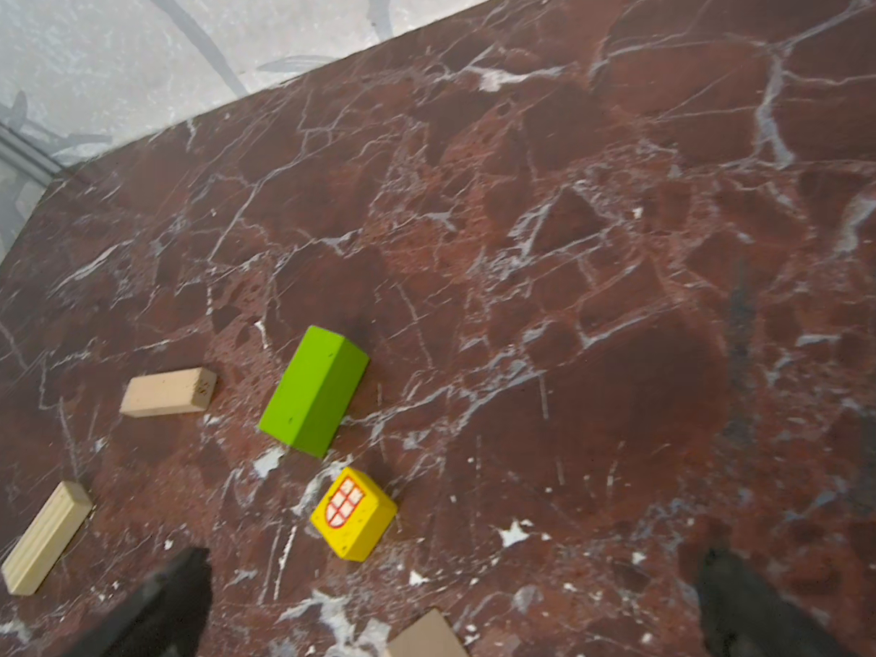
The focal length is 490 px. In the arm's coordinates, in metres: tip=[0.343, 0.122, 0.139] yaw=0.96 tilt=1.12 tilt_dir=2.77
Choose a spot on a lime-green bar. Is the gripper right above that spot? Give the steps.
Lime-green bar: at (304, 412)
Where the gripper would land: (587, 606)
Gap right in the picture ≈ -0.131 m
Gap up in the picture ≈ 0.086 m
Picture right, in the arm's axes = (cos(yaw), sin(yaw)) = (cos(0.96), sin(0.96)) = (0.574, 0.819)
Picture up, in the arm's axes = (-sin(yaw), cos(yaw)) = (-0.819, 0.574)
Move = gap right * picture right + gap up * picture up = -0.131 * (0.574, 0.819) + 0.086 * (-0.819, 0.574) = (-0.146, -0.058) m
Goal = tip + move = (0.343, 0.122) + (-0.146, -0.058) = (0.197, 0.064) m
Distance to move = sqrt((-0.146)^2 + (-0.058)^2) = 0.157 m
Lined up (within 0.02 m)? 0.157 >= 0.02, so no
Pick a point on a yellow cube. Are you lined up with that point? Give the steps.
Yellow cube: at (353, 514)
Where the gripper would land: (587, 606)
Gap right in the picture ≈ -0.101 m
Gap up in the picture ≈ 0.037 m
Picture right, in the arm's axes = (cos(yaw), sin(yaw)) = (cos(0.96), sin(0.96)) = (0.574, 0.819)
Picture up, in the arm's axes = (-sin(yaw), cos(yaw)) = (-0.819, 0.574)
Move = gap right * picture right + gap up * picture up = -0.101 * (0.574, 0.819) + 0.037 * (-0.819, 0.574) = (-0.088, -0.061) m
Goal = tip + move = (0.343, 0.122) + (-0.088, -0.061) = (0.255, 0.061) m
Distance to move = sqrt((-0.088)^2 + (-0.061)^2) = 0.107 m
Lined up (within 0.02 m)? 0.107 >= 0.02, so no
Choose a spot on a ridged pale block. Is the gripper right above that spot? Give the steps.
Ridged pale block: at (54, 527)
Where the gripper would land: (587, 606)
Gap right in the picture ≈ -0.346 m
Gap up in the picture ≈ 0.051 m
Picture right, in the arm's axes = (cos(yaw), sin(yaw)) = (cos(0.96), sin(0.96)) = (0.574, 0.819)
Picture up, in the arm's axes = (-sin(yaw), cos(yaw)) = (-0.819, 0.574)
Move = gap right * picture right + gap up * picture up = -0.346 * (0.574, 0.819) + 0.051 * (-0.819, 0.574) = (-0.240, -0.254) m
Goal = tip + move = (0.343, 0.122) + (-0.240, -0.254) = (0.103, -0.132) m
Distance to move = sqrt((-0.240)^2 + (-0.254)^2) = 0.349 m
Lined up (within 0.02 m)? 0.349 >= 0.02, so no
